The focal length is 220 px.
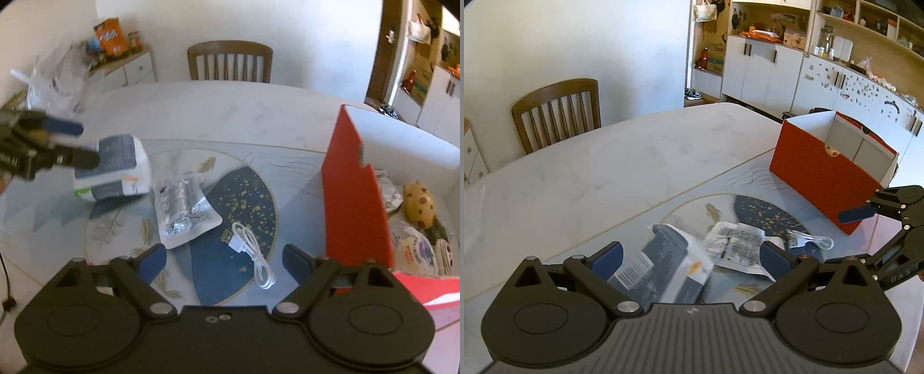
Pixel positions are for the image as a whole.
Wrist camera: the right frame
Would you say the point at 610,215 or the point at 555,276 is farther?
the point at 610,215

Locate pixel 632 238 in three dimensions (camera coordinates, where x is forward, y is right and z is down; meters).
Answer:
(0.270, -0.079, 0.060)

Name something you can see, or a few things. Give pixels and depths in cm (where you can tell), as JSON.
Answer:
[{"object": "clear pouch", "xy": [737, 245]}, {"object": "white USB cable", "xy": [815, 239]}, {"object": "red box", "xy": [826, 172], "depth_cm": 29.8}, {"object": "blue-and-white packet", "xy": [665, 268], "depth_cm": 19.0}, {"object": "wooden chair", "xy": [556, 112], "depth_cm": 86.8}]

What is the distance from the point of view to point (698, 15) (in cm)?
214.2

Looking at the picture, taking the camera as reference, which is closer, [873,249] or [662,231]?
[662,231]

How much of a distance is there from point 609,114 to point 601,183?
90.6cm

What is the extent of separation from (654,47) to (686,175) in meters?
1.020

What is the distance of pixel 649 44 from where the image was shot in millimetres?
961

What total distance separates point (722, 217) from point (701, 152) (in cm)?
17.0

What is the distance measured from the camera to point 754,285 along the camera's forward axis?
23.3cm

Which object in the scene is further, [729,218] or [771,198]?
[771,198]

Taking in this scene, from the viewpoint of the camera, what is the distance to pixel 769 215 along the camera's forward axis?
31.7 cm

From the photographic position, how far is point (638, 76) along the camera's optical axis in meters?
1.055

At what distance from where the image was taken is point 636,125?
0.498 m

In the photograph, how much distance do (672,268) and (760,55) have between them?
2391mm

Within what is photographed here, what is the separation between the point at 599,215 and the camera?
293 mm

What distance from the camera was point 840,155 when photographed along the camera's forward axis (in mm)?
267

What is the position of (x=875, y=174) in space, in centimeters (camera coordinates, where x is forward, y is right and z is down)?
(40.9, 47.4, -4.8)
